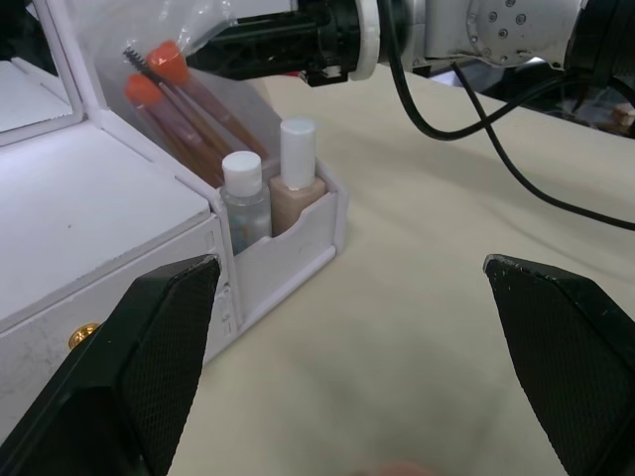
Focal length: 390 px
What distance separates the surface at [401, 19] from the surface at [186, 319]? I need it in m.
0.235 metres

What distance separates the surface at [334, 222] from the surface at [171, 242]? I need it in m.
0.149 metres

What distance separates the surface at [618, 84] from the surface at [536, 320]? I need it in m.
0.225 metres

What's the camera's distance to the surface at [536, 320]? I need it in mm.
79 millimetres

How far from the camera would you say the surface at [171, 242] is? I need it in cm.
18.0 centimetres

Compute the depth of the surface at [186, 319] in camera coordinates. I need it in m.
0.078 metres

